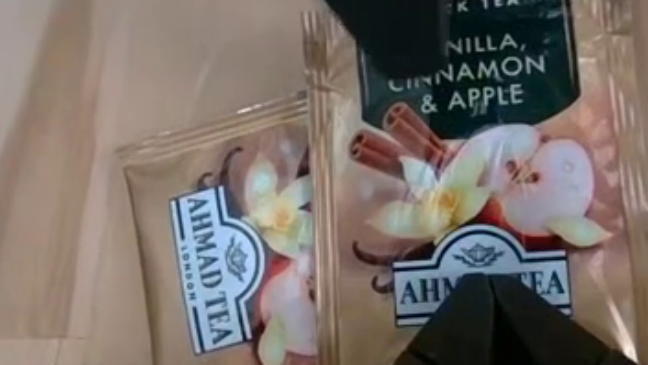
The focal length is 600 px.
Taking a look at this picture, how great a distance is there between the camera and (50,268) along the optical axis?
13.4cm

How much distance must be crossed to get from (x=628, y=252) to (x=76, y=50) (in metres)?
0.12

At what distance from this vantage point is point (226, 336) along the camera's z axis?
11.4cm

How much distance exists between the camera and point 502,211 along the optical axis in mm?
99

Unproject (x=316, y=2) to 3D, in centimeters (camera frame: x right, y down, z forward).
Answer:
(-0.1, -3.7, 12.7)

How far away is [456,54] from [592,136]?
1.12 inches

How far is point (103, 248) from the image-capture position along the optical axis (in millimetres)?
130

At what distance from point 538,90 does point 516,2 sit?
18 mm

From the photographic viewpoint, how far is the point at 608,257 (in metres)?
0.09

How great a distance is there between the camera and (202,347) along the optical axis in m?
0.12

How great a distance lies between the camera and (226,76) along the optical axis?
13.0 centimetres

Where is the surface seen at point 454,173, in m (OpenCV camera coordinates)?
(0.023, -0.002, 0.103)

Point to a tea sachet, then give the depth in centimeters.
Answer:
(474,165), 10.2 centimeters

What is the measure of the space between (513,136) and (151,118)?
0.249 ft

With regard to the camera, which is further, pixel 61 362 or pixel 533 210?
pixel 61 362

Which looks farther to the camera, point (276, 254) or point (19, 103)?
point (19, 103)

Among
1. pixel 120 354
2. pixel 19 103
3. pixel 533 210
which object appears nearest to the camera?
pixel 533 210

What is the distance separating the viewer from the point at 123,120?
0.447ft
